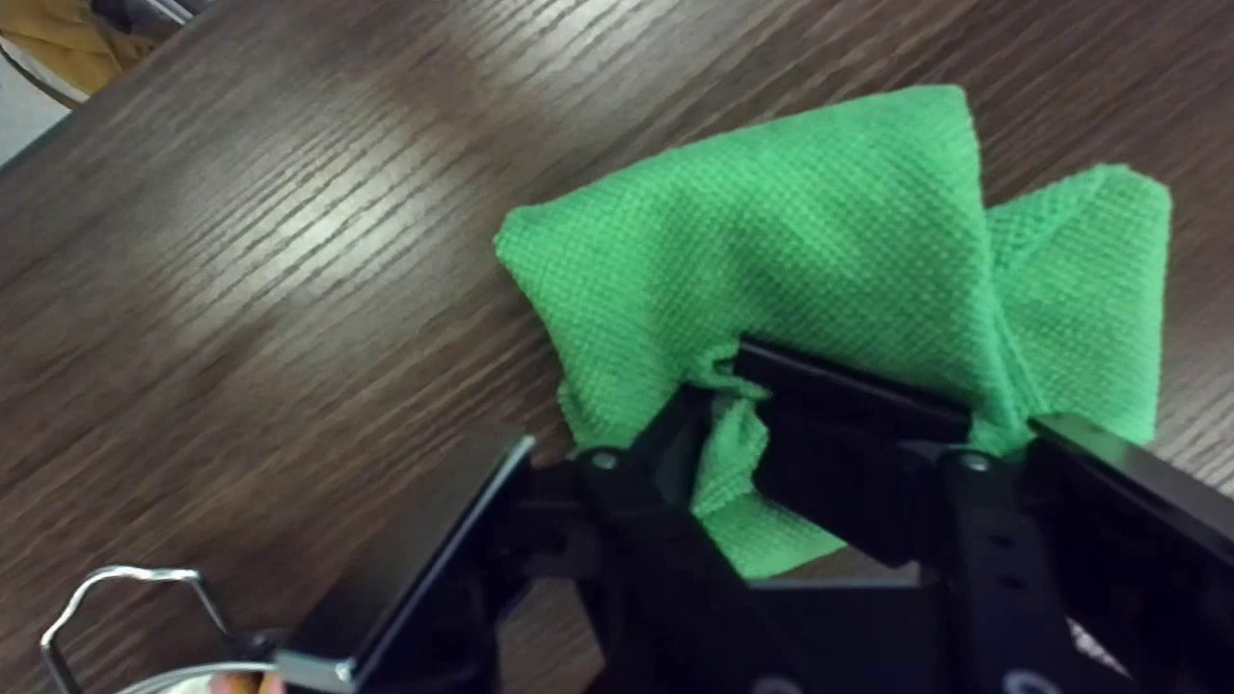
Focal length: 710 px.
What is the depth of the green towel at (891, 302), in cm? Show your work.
True size ~ 12.0 cm
Endpoints: (565, 418), (1172, 203)
Apparent size = sqrt((1172 - 565)**2 + (418 - 203)**2) = 644 px
Depth = focal length * true size / apparent size = 710 * 12.0 / 644 = 13.2 cm
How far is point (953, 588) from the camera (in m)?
0.090
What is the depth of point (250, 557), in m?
0.173
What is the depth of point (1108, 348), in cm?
13.2
